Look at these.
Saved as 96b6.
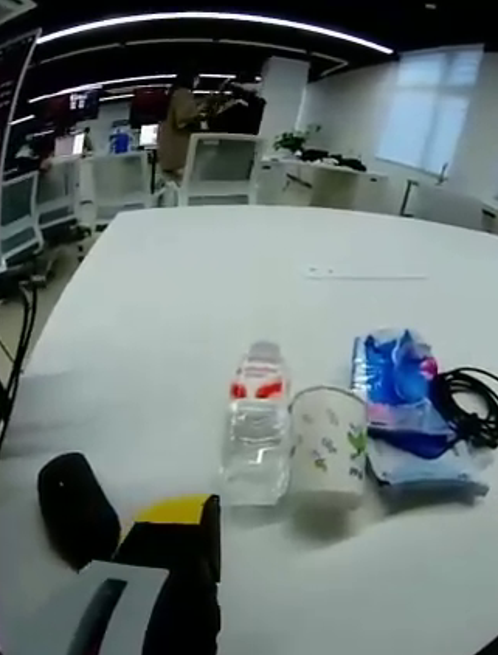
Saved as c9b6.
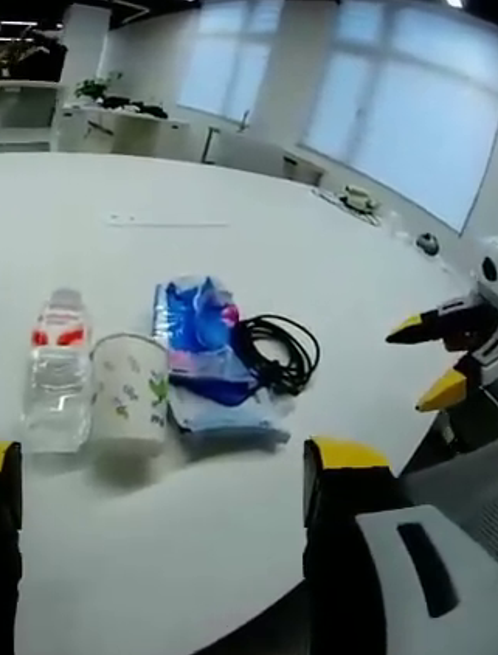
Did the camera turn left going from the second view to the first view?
yes
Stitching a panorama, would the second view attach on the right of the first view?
yes
